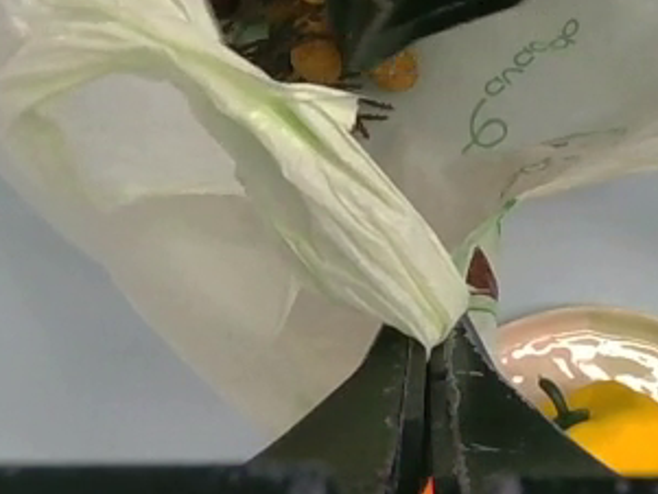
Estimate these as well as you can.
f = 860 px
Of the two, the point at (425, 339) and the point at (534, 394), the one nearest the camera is the point at (425, 339).
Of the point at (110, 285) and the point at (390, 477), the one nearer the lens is the point at (390, 477).
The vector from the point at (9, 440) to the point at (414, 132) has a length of 23.0 cm.
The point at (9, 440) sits 40.8 cm from the camera.
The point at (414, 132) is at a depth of 39.0 cm.
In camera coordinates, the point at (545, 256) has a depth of 41.3 cm.
